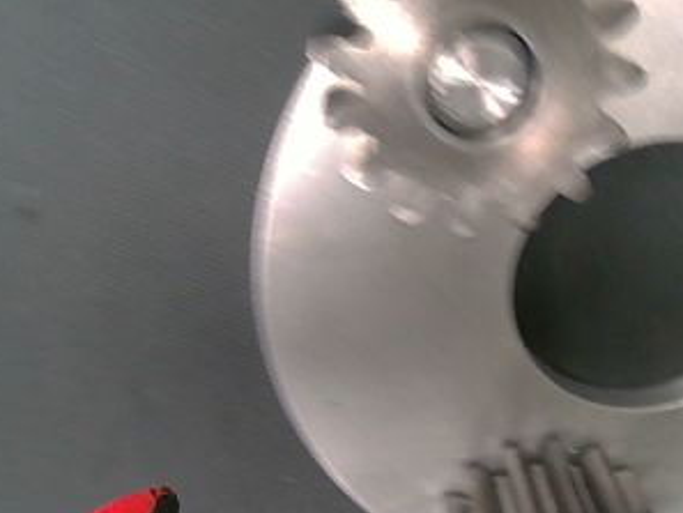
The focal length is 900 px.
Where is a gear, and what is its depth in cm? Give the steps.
Position in the image: (477, 70)
Opposite edges: (328, 114), (630, 18)
Size in pixels = sqrt((630 - 328)^2 + (114 - 18)^2) = 317 px
True size ≈ 4.3 cm
Depth = focal length * true size / size in pixels = 900 * 4.3 / 317 = 12.2 cm
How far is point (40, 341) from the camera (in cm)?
16.1
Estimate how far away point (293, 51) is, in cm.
14.1
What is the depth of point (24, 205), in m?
0.15
